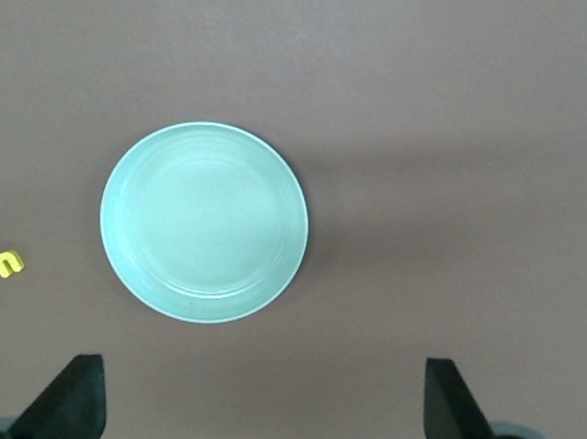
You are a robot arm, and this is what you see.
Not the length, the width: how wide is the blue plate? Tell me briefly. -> About 7.8 in.
